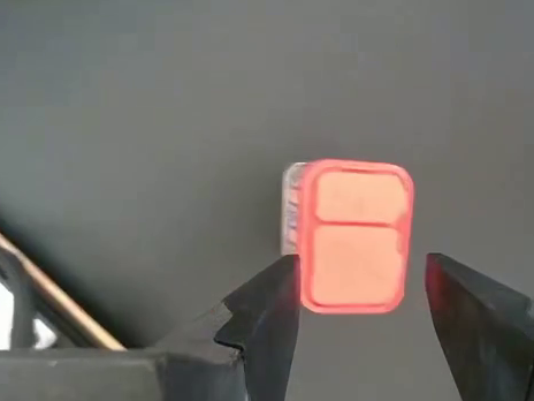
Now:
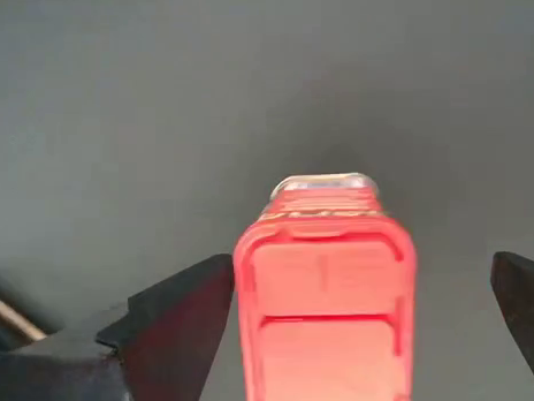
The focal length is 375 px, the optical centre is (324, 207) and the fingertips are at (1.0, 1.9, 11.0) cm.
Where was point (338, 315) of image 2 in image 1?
[364, 223]
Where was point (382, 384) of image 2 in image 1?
[390, 271]
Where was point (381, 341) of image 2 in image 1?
[390, 242]
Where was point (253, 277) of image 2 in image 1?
[316, 194]
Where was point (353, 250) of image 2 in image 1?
[378, 180]
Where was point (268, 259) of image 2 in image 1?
[326, 182]
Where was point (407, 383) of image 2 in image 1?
[404, 273]
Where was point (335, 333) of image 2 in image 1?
[361, 235]
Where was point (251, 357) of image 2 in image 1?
[306, 250]
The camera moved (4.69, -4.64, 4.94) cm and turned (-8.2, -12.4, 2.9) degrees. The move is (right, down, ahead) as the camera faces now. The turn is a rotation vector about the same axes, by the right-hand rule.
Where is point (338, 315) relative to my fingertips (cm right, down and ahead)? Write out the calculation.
Same point in image 1: (364, 223)
Lens distortion: small
Without the rotation = (364, 223) rotated by (8.2, 12.4, -2.9) degrees = (449, 164)
Parallax in y = 164 − 315 = -151 px
Pixels from centre = 164 − 207 = -43 px
Depth = (focal length × move down − pixels from centre × move ahead) ÷ parallax = (375 × (-4.64) − (-43) × 4.94) ÷ (-151) = (-1740 − (-212.42)) ÷ (-151) = -1527.58 ÷ (-151) = 10.1 cm
Right of the camera = (x − centre x) × depth ÷ focal length = (338 − 324) × 10.1 ÷ 375 = 0.4 cm
Down from the camera = (y − centre y) × depth ÷ focal length = (315 − 207) × 10.1 ÷ 375 = 2.9 cm
Offset = (right, down, depth) − fingertips = (0.4, 2.9, 10.1) − (1.0, 1.9, 11.0) = (-0.6, 1.0, -0.9) cm
Would closing now pinch that exact spot? yes
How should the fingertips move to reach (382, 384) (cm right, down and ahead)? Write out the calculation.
Same point in image 1: (390, 271)
Lens distortion: small
Without the rotation = (390, 271) rotated by (8.2, 12.4, -2.9) degrees = (479, 213)
Parallax in y = 213 − 384 = -171 px
Pixels from centre = 213 − 207 = 6 px
Depth = (focal length × move down − pixels from centre × move ahead) ÷ parallax = (375 × (-4.64) − 6 × 4.94) ÷ (-171) = (-1740 − 29.64) ÷ (-171) = -1769.64 ÷ (-171) = 10.3 cm
Right of the camera = (x − centre x) × depth ÷ focal length = (382 − 324) × 10.3 ÷ 375 = 1.6 cm
Down from the camera = (y − centre y) × depth ÷ focal length = (384 − 207) × 10.3 ÷ 375 = 4.9 cm
Offset = (right, down, depth) − fingertips = (1.6, 4.9, 10.3) − (1.0, 1.9, 11.0) = (0.6, 3.0, -0.7) cm
Would closing now pinch that exact spot? no
